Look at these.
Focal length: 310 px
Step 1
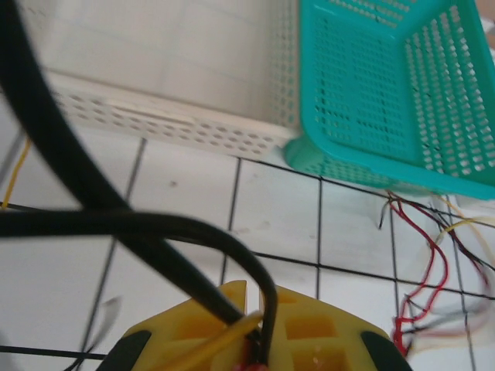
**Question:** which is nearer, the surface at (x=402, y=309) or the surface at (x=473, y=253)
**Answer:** surface at (x=402, y=309)

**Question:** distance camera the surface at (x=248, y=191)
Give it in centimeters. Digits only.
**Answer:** 32.0

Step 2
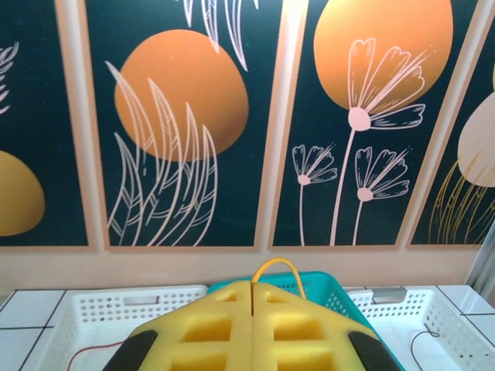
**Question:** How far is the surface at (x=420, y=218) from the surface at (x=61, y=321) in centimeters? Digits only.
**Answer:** 77.3

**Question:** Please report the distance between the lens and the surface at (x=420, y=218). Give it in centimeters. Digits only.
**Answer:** 71.9

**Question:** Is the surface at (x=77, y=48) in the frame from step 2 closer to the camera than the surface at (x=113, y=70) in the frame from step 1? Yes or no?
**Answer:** no

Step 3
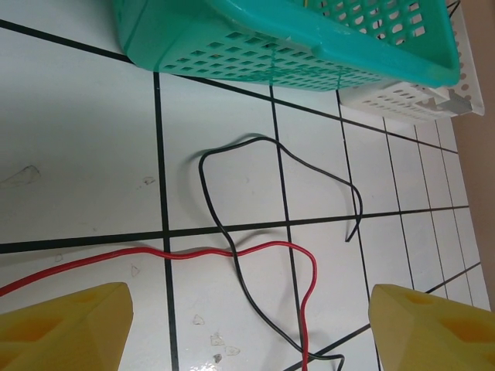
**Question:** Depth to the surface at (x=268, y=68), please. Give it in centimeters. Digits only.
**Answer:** 18.5

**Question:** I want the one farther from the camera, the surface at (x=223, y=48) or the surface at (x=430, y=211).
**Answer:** surface at (x=430, y=211)

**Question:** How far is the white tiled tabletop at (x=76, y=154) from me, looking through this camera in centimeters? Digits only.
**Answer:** 14.7

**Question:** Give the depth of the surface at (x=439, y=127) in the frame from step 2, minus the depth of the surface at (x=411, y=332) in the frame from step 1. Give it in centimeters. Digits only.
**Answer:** 30.1

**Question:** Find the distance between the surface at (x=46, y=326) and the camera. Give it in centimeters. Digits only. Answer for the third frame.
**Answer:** 7.2

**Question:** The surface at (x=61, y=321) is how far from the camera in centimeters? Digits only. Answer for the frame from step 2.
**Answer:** 52.0

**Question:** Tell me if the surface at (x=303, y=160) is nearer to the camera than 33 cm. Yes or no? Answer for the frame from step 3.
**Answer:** yes

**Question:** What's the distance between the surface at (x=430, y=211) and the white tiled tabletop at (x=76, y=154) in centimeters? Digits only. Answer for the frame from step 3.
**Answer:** 44.4

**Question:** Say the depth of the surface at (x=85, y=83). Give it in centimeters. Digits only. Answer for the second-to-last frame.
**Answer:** 50.6

